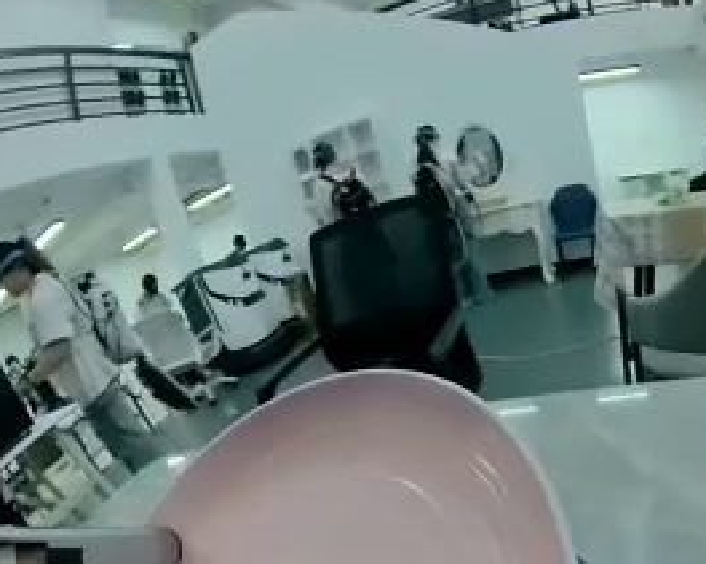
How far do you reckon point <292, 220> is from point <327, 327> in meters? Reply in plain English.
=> Somewhere around 3.41 m.
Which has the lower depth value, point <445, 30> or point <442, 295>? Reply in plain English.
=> Point <442, 295> is closer.
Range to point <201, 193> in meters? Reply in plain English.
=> The camera is 5.34 m from point <201, 193>.
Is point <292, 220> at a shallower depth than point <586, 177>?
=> No
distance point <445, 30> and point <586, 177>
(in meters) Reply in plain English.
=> ~1.88 m
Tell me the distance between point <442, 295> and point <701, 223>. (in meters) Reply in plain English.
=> I'd say 1.00 m.
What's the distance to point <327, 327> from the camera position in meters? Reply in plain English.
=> Roughly 1.36 m from the viewpoint.
